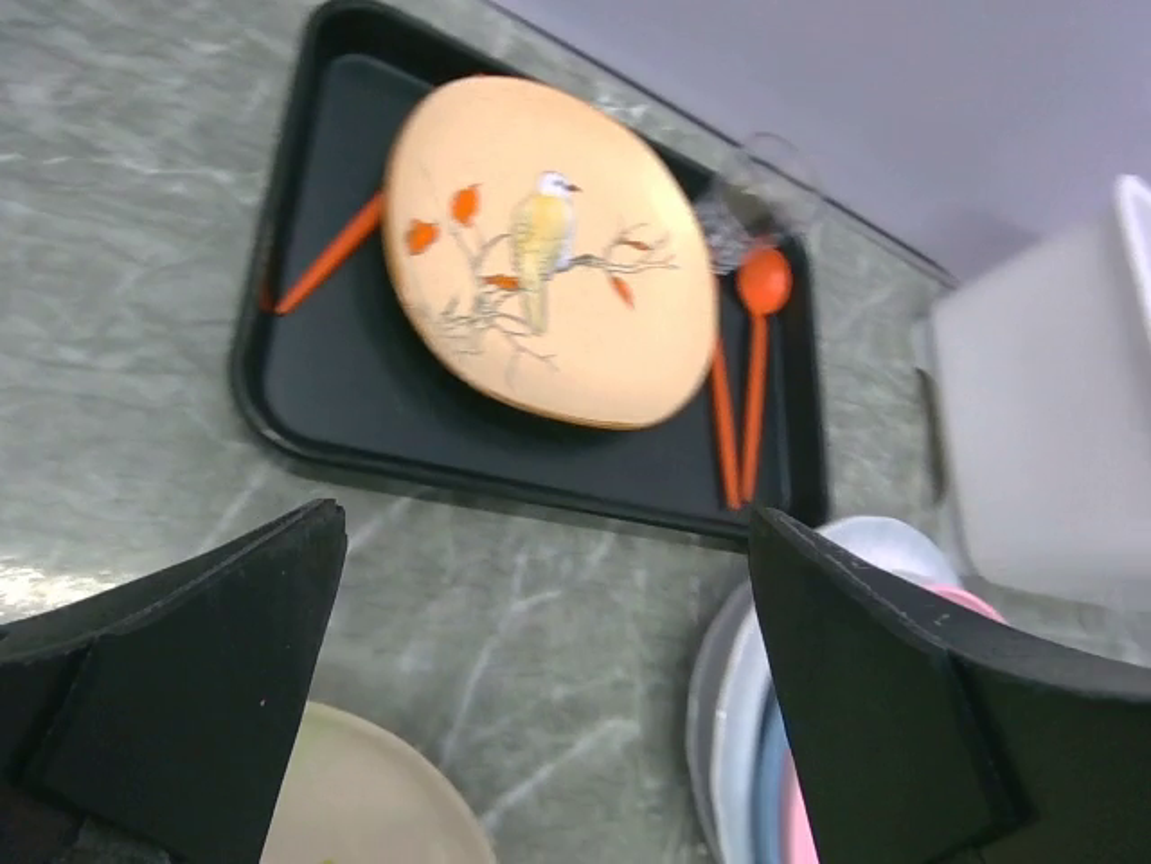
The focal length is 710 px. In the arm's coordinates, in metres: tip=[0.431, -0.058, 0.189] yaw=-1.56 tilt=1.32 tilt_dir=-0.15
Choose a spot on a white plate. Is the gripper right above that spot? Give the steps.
White plate: pixel (365, 800)
Spot straight below the gripper: (332, 613)
Offset right in the picture ≈ 0.013 m
Offset up in the picture ≈ -0.066 m
Picture right, in the arm's axes = (cos(yaw), sin(yaw)) = (cos(-1.56), sin(-1.56)) = (0.011, -1.000)
Picture up, in the arm's axes = (-sin(yaw), cos(yaw)) = (1.000, 0.011)
Move = offset right * picture right + offset up * picture up = 0.013 * (0.011, -1.000) + (-0.066) * (1.000, 0.011) = (-0.066, -0.014) m
Goal = tip + move = (0.431, -0.058) + (-0.066, -0.014) = (0.365, -0.072) m
Length of the move = sqrt((-0.066)^2 + (-0.014)^2) = 0.067 m
Lined up (within 0.02 m)? 0.067 >= 0.02, so no
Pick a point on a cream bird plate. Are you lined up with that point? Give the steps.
Cream bird plate: pixel (545, 251)
Spot straight below the gripper: (332, 613)
Offset right in the picture ≈ 0.081 m
Offset up in the picture ≈ 0.196 m
Picture right, in the arm's axes = (cos(yaw), sin(yaw)) = (cos(-1.56), sin(-1.56)) = (0.011, -1.000)
Picture up, in the arm's axes = (-sin(yaw), cos(yaw)) = (1.000, 0.011)
Move = offset right * picture right + offset up * picture up = 0.081 * (0.011, -1.000) + 0.196 * (1.000, 0.011) = (0.197, -0.079) m
Goal = tip + move = (0.431, -0.058) + (0.197, -0.079) = (0.628, -0.137) m
Length of the move = sqrt(0.197^2 + (-0.079)^2) = 0.212 m
Lined up (within 0.02 m)? 0.212 >= 0.02, so no
